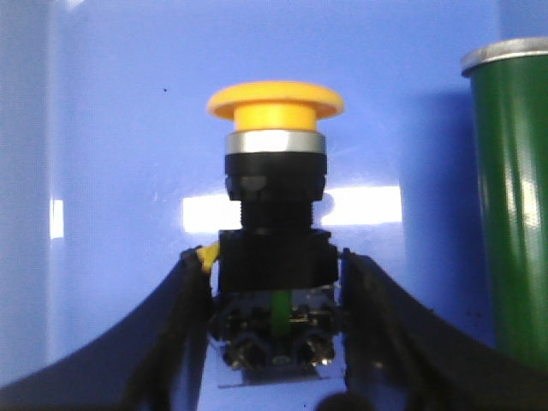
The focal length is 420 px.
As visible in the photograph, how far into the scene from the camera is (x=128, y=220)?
0.673 ft

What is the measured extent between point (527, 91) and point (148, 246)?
0.548ft

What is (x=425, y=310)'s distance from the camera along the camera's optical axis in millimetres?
91

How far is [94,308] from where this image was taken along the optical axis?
0.201m

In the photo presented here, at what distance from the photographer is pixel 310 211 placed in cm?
11.8

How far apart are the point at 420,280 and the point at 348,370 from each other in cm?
8.9

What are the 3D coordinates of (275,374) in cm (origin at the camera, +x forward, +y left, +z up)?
(11.3, 0.0, -5.0)

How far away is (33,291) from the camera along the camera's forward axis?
0.194 meters

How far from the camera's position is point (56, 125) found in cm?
20.9

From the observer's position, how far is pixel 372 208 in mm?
197

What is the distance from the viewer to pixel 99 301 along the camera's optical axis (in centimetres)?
20.1

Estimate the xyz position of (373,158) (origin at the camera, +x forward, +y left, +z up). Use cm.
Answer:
(19.9, -4.7, 1.3)

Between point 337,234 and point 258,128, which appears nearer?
point 258,128

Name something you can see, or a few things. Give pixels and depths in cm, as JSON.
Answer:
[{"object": "button", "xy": [276, 213], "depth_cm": 11.2}]

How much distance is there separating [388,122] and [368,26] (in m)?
0.048

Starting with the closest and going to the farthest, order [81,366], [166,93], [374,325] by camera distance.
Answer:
[81,366] < [374,325] < [166,93]

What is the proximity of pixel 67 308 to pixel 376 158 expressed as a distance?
163 millimetres

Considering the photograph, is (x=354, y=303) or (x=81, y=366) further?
(x=354, y=303)
